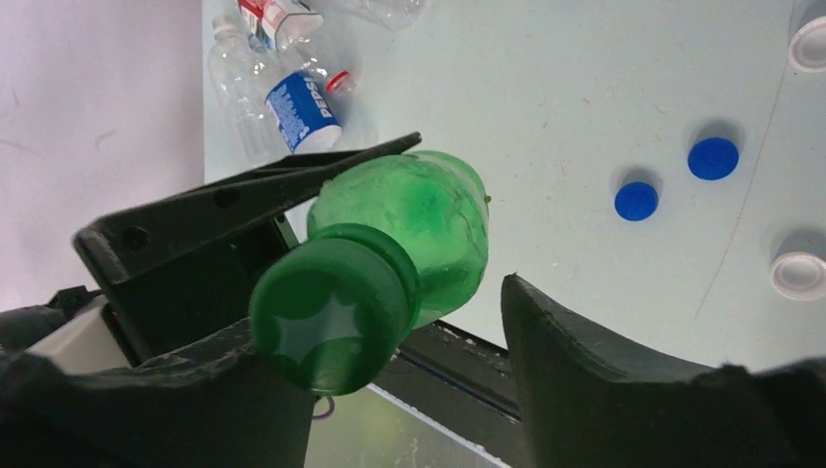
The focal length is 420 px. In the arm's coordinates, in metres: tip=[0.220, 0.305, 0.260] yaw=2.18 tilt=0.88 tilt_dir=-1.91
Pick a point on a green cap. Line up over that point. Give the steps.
Green cap: pixel (334, 302)
Spot straight below the gripper: (591, 204)
Error right in the picture ~ 0.030 m (measured in the arm's xy plane; from this camera angle, the point appears left of the landing spot)
Error up in the picture ~ 0.020 m (measured in the arm's xy plane; from this camera angle, the point appears below the landing spot)
Picture right, in the arm's axes = (cos(yaw), sin(yaw)) = (cos(2.18), sin(2.18)) = (-0.572, 0.820)
Picture up, in the arm's axes = (-sin(yaw), cos(yaw)) = (-0.820, -0.572)
Move = error right * picture right + error up * picture up = 0.030 * (-0.572, 0.820) + 0.020 * (-0.820, -0.572) = (-0.034, 0.013) m
New position = tip + move = (0.220, 0.305) + (-0.034, 0.013) = (0.186, 0.318) m
Length of the move = sqrt((-0.034)**2 + 0.013**2) = 0.036 m
Lined up already (within 0.02 m)? 0.036 >= 0.02, so no
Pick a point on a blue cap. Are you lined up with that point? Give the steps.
Blue cap: pixel (715, 155)
Spot straight below the gripper: (591, 204)
Error right in the picture ~ 0.082 m
Error up in the picture ~ 0.041 m
Picture right, in the arm's axes = (cos(yaw), sin(yaw)) = (cos(2.18), sin(2.18)) = (-0.572, 0.820)
Picture up, in the arm's axes = (-sin(yaw), cos(yaw)) = (-0.820, -0.572)
Move = error right * picture right + error up * picture up = 0.082 * (-0.572, 0.820) + 0.041 * (-0.820, -0.572) = (-0.081, 0.044) m
New position = tip + move = (0.220, 0.305) + (-0.081, 0.044) = (0.139, 0.349) m
Length of the move = sqrt((-0.081)**2 + 0.044**2) = 0.092 m
Lined up (within 0.02 m)? 0.092 >= 0.02, so no
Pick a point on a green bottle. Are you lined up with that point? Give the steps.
Green bottle: pixel (386, 270)
Spot straight below the gripper: (591, 204)
Error right in the picture ~ 0.033 m (measured in the arm's xy plane; from this camera angle, the point appears left of the landing spot)
Error up in the picture ~ 0.025 m (measured in the arm's xy plane; from this camera angle, the point appears below the landing spot)
Picture right, in the arm's axes = (cos(yaw), sin(yaw)) = (cos(2.18), sin(2.18)) = (-0.572, 0.820)
Picture up, in the arm's axes = (-sin(yaw), cos(yaw)) = (-0.820, -0.572)
Move = error right * picture right + error up * picture up = 0.033 * (-0.572, 0.820) + 0.025 * (-0.820, -0.572) = (-0.039, 0.013) m
New position = tip + move = (0.220, 0.305) + (-0.039, 0.013) = (0.181, 0.318) m
Length of the move = sqrt((-0.039)**2 + 0.013**2) = 0.041 m
Lined up (within 0.02 m)? 0.041 >= 0.02, so no
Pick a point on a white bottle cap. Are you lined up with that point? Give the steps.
White bottle cap: pixel (799, 267)
Spot straight below the gripper: (591, 204)
Error right in the picture ~ 0.137 m
Error up in the picture ~ -0.033 m
Picture right, in the arm's axes = (cos(yaw), sin(yaw)) = (cos(2.18), sin(2.18)) = (-0.572, 0.820)
Picture up, in the arm's axes = (-sin(yaw), cos(yaw)) = (-0.820, -0.572)
Move = error right * picture right + error up * picture up = 0.137 * (-0.572, 0.820) + (-0.033) * (-0.820, -0.572) = (-0.051, 0.131) m
New position = tip + move = (0.220, 0.305) + (-0.051, 0.131) = (0.169, 0.436) m
Length of the move = sqrt((-0.051)**2 + 0.131**2) = 0.141 m
Lined up (within 0.02 m)? 0.141 >= 0.02, so no
